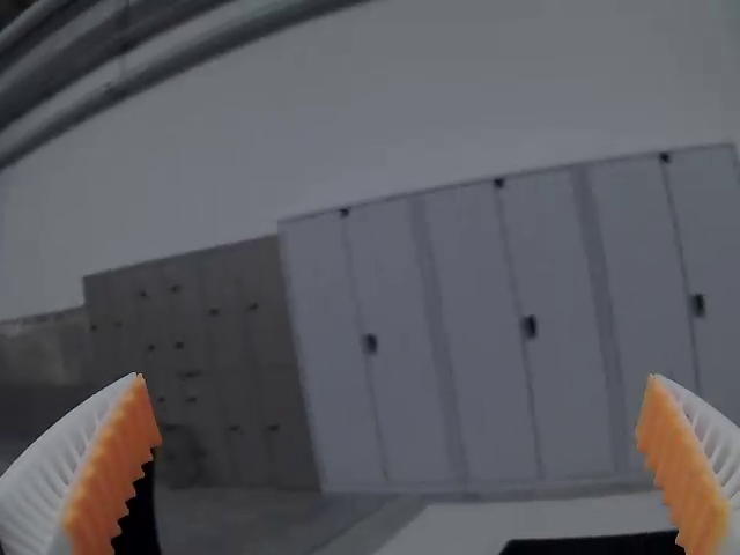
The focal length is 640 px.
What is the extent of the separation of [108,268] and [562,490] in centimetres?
382.1

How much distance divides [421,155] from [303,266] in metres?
1.00

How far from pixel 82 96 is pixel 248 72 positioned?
1843 mm

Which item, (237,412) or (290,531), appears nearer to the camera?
(290,531)

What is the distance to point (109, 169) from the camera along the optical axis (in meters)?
4.68

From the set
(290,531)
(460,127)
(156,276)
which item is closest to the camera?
(290,531)

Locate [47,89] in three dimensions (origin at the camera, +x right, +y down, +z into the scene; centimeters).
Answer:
(-343.6, -192.5, 493.5)

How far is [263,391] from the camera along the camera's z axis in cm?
410.3

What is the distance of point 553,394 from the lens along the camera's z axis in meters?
3.43

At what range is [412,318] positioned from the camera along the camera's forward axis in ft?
12.18

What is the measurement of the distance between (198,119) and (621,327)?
323.8 cm

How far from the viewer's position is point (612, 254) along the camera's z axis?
10.792 ft

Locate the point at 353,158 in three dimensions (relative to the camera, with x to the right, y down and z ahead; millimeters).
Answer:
(-315, -815, 3935)

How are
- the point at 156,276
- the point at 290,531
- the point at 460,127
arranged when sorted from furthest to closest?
the point at 156,276 > the point at 460,127 > the point at 290,531

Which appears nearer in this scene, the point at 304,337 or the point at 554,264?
the point at 554,264

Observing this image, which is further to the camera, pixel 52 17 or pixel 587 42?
pixel 52 17

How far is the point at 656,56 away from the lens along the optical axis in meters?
3.32

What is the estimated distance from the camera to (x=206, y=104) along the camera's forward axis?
169.64 inches

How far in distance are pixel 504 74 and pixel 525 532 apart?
3.17 metres

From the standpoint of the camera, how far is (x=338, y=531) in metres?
3.11

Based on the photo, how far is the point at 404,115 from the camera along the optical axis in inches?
150.40

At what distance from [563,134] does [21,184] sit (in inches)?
198.22

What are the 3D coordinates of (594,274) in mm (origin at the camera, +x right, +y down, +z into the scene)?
(1036, -77, 3327)
